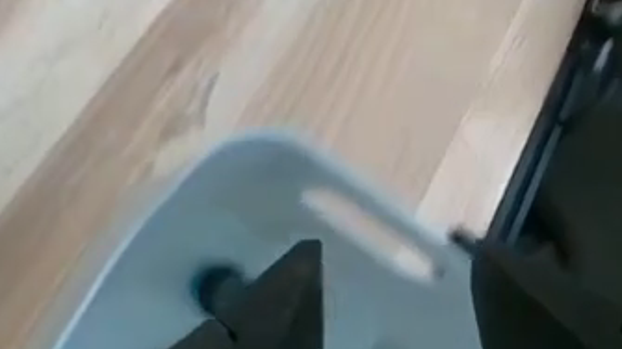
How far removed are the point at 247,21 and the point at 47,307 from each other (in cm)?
12.4

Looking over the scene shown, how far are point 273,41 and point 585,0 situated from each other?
0.215 m

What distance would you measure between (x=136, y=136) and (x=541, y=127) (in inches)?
8.51

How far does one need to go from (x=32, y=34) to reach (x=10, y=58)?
1.1 cm

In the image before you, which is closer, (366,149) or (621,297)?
(366,149)

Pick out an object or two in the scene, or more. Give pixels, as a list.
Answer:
- bin (262,158)

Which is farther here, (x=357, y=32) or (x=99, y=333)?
(x=357, y=32)

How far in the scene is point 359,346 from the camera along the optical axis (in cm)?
24.9

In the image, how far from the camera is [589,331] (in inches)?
2.71

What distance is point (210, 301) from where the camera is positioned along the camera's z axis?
0.221 meters

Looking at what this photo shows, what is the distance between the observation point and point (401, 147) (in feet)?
0.887

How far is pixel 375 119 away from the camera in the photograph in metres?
0.264

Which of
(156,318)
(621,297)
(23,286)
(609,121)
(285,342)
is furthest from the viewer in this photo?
(609,121)

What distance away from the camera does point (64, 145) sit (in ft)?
0.652

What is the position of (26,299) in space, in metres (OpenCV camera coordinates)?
(-0.088, 0.039, 0.191)

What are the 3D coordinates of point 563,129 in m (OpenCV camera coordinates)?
(0.142, -0.026, 0.330)

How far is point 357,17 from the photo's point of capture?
0.857ft

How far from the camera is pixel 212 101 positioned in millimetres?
226
